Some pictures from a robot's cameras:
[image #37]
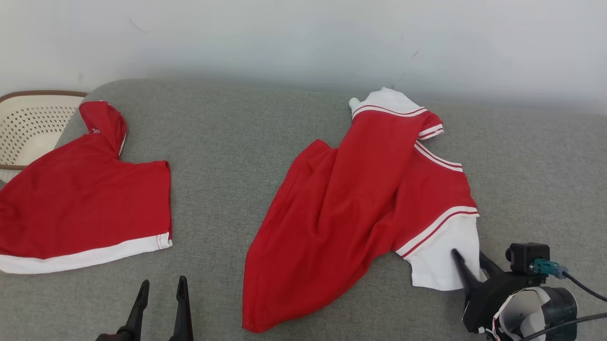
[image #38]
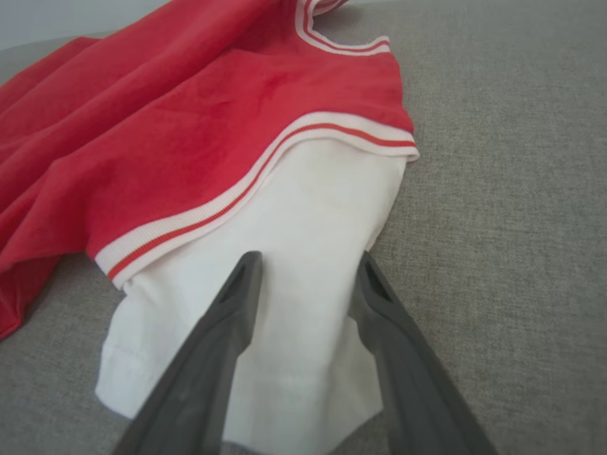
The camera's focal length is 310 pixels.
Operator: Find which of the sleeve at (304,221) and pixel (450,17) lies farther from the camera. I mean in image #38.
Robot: pixel (450,17)
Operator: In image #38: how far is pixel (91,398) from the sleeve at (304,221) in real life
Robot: 3.8in
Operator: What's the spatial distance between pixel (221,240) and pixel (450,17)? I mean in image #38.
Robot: 7.9in
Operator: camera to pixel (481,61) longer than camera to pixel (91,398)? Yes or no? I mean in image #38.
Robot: yes
